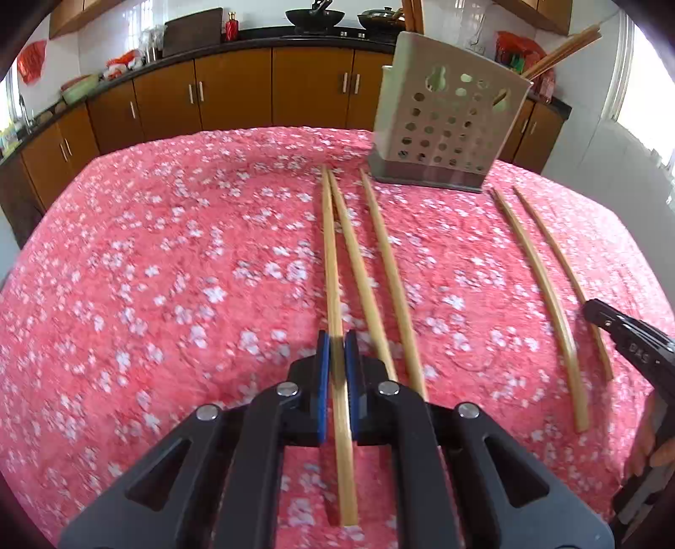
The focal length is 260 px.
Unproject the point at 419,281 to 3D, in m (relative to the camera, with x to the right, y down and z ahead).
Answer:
(0.052, 0.004, 0.159)

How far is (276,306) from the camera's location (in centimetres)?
13.8

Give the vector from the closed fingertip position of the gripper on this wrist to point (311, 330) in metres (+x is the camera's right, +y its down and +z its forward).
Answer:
(-0.013, -0.007, 0.001)

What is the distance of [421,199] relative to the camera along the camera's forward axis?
0.716 ft

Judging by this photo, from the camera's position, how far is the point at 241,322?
130 mm

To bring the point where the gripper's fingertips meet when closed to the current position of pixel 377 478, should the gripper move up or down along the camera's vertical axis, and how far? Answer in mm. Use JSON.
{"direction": "down", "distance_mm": 54}

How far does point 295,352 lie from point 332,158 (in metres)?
0.200

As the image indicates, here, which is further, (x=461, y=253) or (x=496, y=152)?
(x=496, y=152)

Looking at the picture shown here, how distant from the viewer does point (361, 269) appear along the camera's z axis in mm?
154

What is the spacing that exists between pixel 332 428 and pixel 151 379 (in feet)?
0.313

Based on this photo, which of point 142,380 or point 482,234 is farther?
point 482,234

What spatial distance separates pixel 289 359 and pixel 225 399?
0.123 feet

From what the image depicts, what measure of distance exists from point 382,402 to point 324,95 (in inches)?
51.65

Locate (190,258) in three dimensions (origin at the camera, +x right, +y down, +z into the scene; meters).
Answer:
(-0.097, -0.011, 0.152)

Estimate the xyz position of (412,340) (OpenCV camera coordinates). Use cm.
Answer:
(3.9, 3.4, 12.8)

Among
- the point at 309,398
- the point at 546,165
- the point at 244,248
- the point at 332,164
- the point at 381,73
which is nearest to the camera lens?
the point at 309,398

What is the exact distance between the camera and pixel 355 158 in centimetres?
25.2

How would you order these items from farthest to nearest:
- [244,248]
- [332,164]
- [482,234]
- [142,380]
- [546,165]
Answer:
[546,165], [332,164], [482,234], [244,248], [142,380]

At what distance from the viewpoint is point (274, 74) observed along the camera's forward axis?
2.954 feet

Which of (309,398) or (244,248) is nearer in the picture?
(309,398)

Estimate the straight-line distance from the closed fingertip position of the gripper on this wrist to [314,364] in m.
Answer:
0.045

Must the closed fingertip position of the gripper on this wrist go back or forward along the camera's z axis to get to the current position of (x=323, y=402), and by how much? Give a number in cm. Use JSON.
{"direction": "back", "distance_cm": 5.9}

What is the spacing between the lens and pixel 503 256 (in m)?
0.184

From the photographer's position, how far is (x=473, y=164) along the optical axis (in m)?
0.216

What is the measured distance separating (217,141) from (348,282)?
252 millimetres

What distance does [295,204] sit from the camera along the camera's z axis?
196 millimetres

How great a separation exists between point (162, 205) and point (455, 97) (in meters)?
0.266
